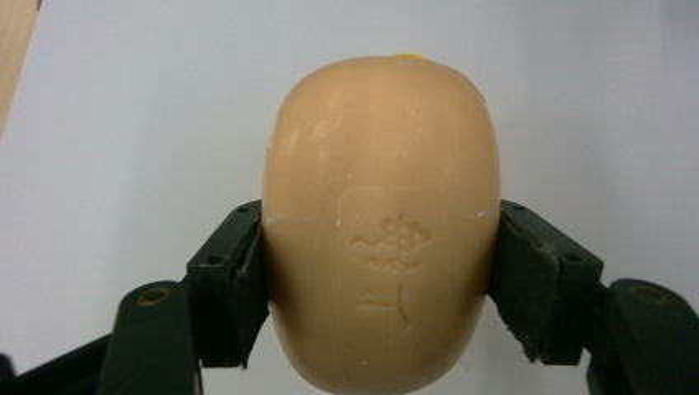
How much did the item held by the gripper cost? The photo doesn't show a price, so I can't tell what it cost.
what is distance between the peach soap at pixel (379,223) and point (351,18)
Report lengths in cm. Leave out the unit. 19.3
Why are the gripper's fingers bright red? They aren't red; they're black.
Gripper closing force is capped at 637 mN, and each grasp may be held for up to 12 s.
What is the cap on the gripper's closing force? 637 mN
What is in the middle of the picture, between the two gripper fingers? It is a smooth, rounded object that looks like a bar of soap, with markings pressed into its surface.
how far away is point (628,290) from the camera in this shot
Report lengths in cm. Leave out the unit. 6.3
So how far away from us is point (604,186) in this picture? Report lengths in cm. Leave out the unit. 18.1
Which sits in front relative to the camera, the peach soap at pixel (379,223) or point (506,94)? peach soap at pixel (379,223)
